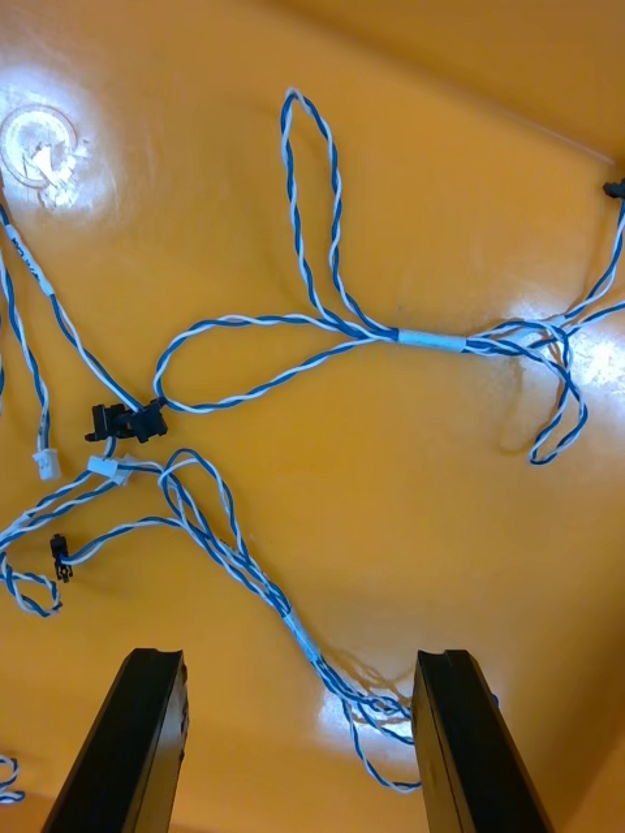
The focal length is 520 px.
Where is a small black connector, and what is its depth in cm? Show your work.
Location: (117, 421)
Edge pixels: (94, 427), (163, 419)
Size in pixels = sqrt((163 - 94)^2 + (427 - 419)^2) = 69 px
Physical size ≈ 1.9 cm
Distance from the camera = focal length * physical size / size in pixels = 520 * 1.9 / 69 = 14.3 cm
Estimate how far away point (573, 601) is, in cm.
17.9
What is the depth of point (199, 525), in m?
0.162
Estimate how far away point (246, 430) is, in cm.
15.6
